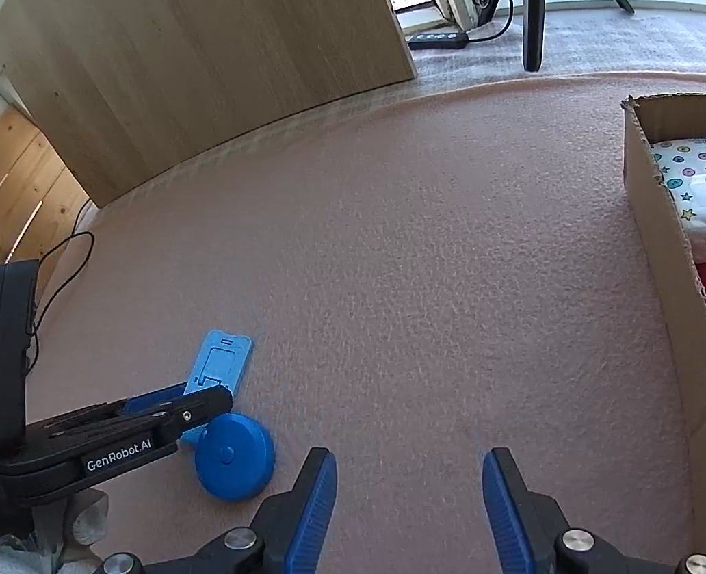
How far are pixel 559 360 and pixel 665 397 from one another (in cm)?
5.4

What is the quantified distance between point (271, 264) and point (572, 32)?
37.2 cm

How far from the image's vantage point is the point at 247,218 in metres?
0.355

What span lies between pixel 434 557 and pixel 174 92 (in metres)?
0.520

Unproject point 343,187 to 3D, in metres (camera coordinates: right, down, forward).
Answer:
(-0.009, -0.076, 0.316)

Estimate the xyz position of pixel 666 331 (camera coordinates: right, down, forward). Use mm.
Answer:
(145, 16, 156)

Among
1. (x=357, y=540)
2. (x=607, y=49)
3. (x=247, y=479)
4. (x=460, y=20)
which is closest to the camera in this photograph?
(x=357, y=540)

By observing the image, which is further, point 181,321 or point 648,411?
point 181,321

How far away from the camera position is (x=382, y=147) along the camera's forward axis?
0.324m

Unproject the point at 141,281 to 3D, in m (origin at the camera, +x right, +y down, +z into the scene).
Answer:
(-0.217, -0.012, 0.396)

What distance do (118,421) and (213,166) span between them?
1.166 ft

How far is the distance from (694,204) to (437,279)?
140 millimetres

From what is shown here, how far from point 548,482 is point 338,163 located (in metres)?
0.280

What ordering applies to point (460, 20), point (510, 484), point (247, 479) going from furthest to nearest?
point (460, 20)
point (247, 479)
point (510, 484)

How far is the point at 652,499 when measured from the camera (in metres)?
0.122

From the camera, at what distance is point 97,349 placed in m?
0.377

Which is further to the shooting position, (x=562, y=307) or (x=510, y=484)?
(x=562, y=307)

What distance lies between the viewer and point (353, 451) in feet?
0.645

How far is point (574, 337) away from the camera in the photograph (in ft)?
0.581

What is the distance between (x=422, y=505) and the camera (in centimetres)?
16.7

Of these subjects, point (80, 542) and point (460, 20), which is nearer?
point (80, 542)

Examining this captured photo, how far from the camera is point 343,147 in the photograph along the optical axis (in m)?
0.349

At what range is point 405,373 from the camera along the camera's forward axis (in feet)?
0.681
